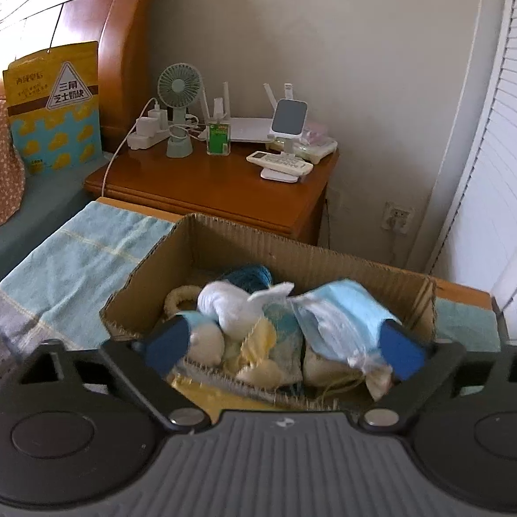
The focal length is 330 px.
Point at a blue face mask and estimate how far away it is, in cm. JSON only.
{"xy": [339, 318], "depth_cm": 21.2}
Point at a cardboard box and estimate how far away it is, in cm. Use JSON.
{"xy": [204, 246], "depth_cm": 31.0}
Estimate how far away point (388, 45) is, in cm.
64.8
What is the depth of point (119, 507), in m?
0.030
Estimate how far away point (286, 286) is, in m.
0.236
